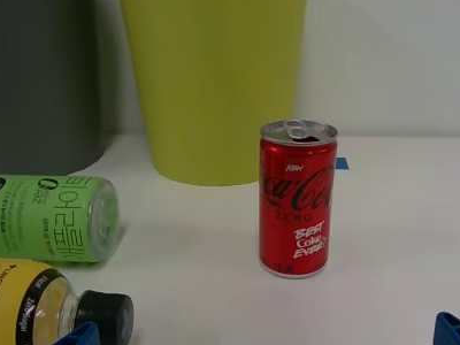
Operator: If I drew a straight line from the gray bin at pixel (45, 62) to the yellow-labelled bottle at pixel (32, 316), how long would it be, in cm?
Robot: approximately 30.3 centimetres
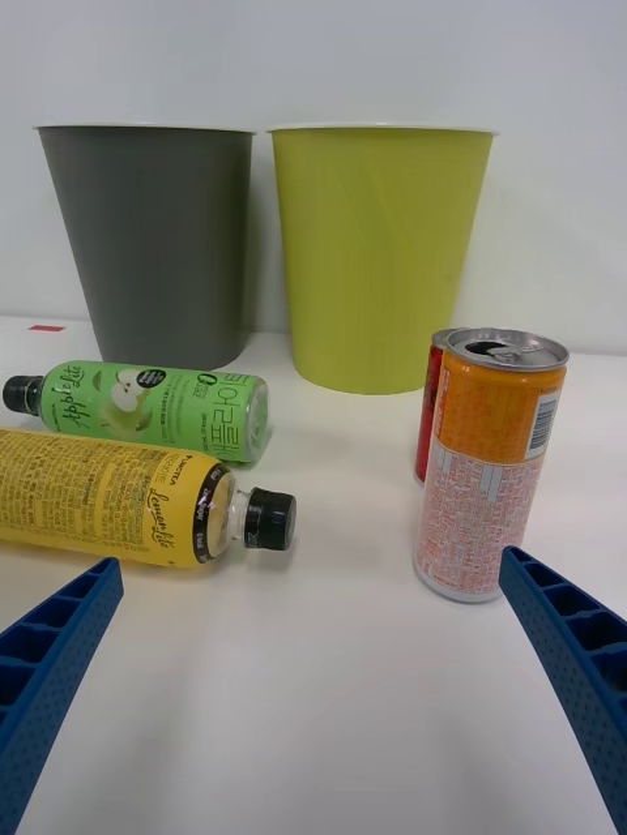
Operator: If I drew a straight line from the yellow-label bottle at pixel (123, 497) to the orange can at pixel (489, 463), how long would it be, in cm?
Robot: approximately 17.5 centimetres
